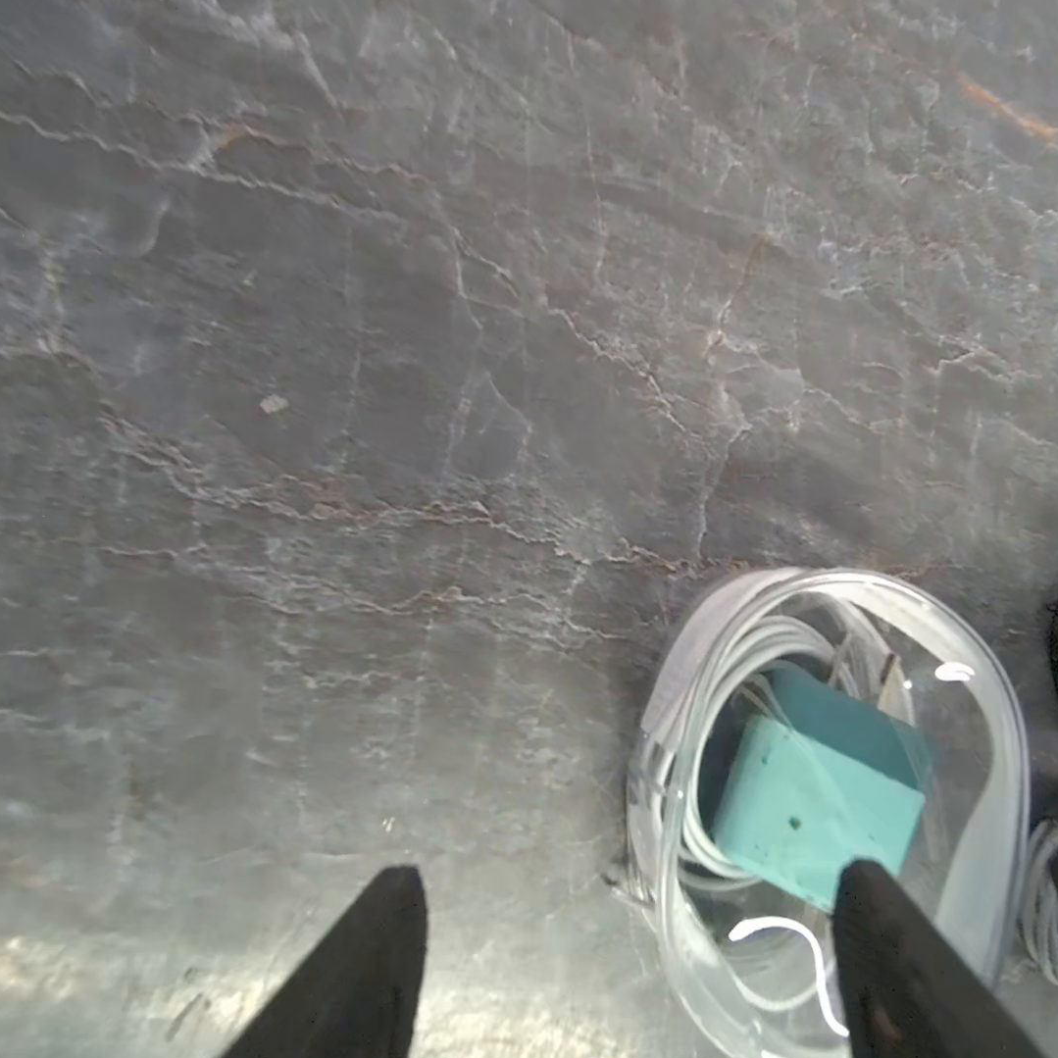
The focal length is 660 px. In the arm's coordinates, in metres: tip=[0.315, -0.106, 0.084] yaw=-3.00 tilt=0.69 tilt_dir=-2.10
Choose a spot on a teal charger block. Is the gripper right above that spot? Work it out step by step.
Teal charger block: pixel (813, 810)
Where the gripper would land: (483, 774)
Error right in the image ≈ 0.069 m
Error up in the image ≈ -0.008 m
Image right, in the arm's axes = (cos(yaw), sin(yaw)) = (cos(-3.00), sin(-3.00)) = (-0.990, -0.141)
Image up, in the arm's axes = (-sin(yaw), cos(yaw)) = (0.141, -0.990)
Move = error right × image right + error up × image up = 0.069 × (-0.990, -0.141) + (-0.008) × (0.141, -0.990) = (-0.069, -0.002) m
Target = tip + move = (0.315, -0.106) + (-0.069, -0.002) = (0.246, -0.108) m
Length of the move = √((-0.069)² + (-0.002)²) = 0.069 m
Lined up (within 0.02 m)? 0.069 ≥ 0.02, so no
